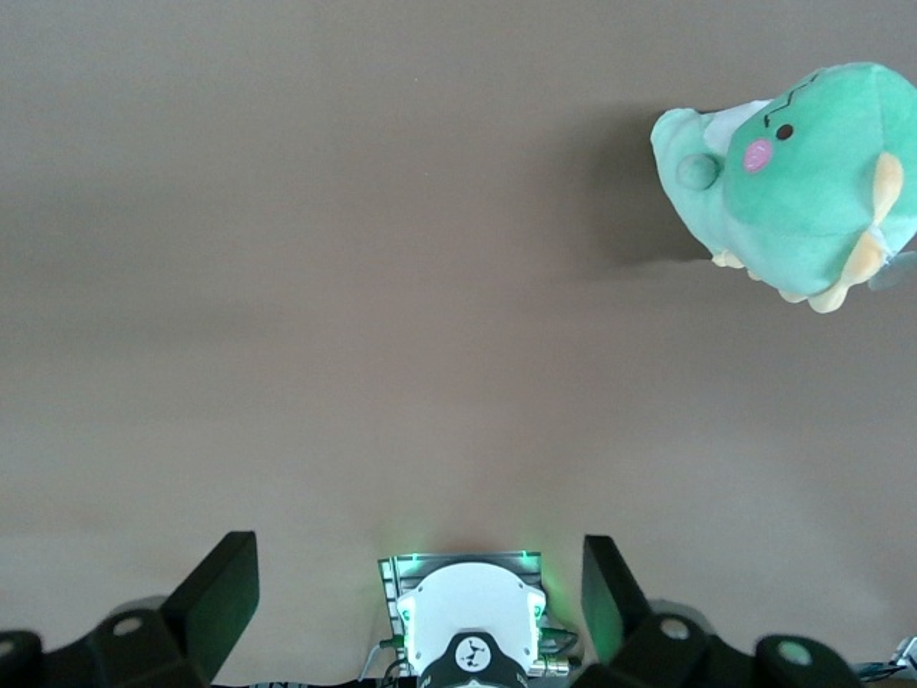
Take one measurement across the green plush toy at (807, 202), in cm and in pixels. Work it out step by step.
Physical size ~ 12.5 cm
Endpoints: (778, 96), (836, 309)
Size in the image = sqrt((836 - 778)**2 + (309 - 96)**2) = 221 px
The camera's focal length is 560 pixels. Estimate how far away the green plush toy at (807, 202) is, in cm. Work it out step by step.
Depth = focal length * physical size / size in the image = 560 * 12.5 / 221 = 31.7 cm
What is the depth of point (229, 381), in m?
0.546
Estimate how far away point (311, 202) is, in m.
0.458
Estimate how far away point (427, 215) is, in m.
0.465
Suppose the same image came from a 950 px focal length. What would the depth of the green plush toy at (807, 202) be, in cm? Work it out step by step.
Depth = focal length * physical size / size in the image = 950 * 12.5 / 221 = 53.7 cm
